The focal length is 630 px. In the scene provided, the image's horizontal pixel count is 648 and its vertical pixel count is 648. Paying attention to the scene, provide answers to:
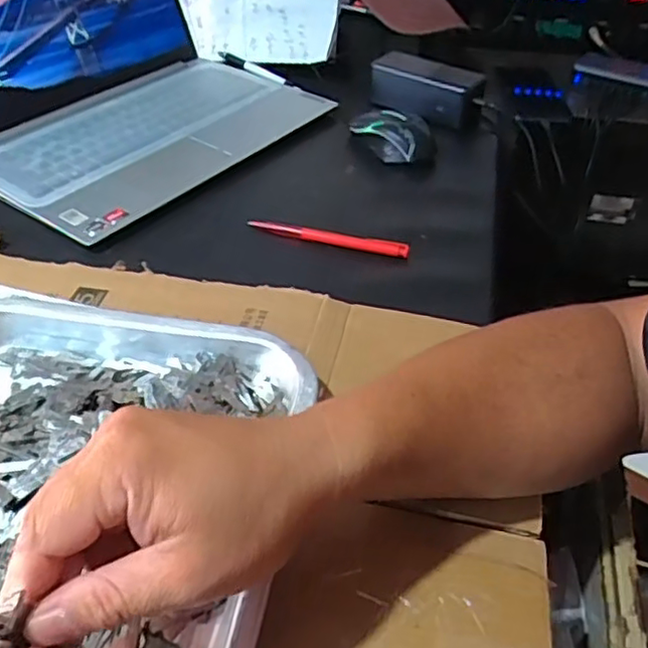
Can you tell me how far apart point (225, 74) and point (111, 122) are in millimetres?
174

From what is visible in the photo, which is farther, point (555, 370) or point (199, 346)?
point (199, 346)

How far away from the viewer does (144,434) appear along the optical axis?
231 mm

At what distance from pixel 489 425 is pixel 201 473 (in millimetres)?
148

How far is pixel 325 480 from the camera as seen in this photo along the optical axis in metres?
0.253

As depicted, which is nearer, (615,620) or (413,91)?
(615,620)

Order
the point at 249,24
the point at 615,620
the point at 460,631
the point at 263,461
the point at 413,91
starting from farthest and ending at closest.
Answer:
1. the point at 249,24
2. the point at 413,91
3. the point at 615,620
4. the point at 460,631
5. the point at 263,461

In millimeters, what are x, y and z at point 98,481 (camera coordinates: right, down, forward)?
(-80, 56, 224)

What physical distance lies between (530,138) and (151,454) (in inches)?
27.35

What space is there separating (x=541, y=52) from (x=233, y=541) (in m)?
0.972

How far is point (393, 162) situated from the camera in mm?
639

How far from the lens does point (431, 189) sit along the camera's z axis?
0.599 meters

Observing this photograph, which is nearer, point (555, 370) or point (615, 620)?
point (555, 370)

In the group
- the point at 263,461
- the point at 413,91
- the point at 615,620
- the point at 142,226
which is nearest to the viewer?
the point at 263,461

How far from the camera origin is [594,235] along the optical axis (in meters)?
0.931

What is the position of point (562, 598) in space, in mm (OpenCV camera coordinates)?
(166, 191, 437)

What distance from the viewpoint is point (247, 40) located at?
85.2 centimetres

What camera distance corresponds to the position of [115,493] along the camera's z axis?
0.224m

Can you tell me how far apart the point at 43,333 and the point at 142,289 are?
0.283ft

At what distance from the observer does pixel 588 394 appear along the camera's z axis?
0.324 metres

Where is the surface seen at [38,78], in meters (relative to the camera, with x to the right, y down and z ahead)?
(-0.311, -0.267, 0.684)

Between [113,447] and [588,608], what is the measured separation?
1.129 feet

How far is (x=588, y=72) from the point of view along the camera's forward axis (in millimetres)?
887
